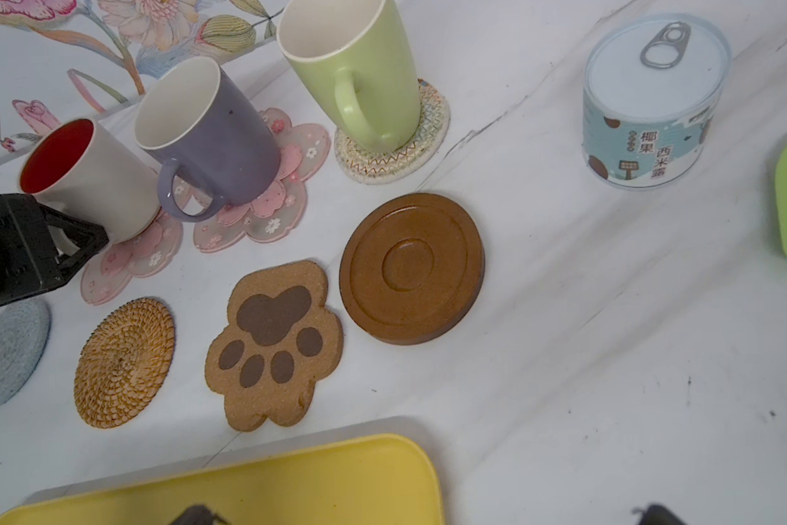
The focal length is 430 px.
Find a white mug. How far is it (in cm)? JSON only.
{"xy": [89, 179], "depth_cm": 36.9}
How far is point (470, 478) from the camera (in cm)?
25.1
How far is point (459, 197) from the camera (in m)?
0.33
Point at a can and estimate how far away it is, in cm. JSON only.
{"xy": [655, 99], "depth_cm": 23.5}
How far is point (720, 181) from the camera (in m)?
0.27
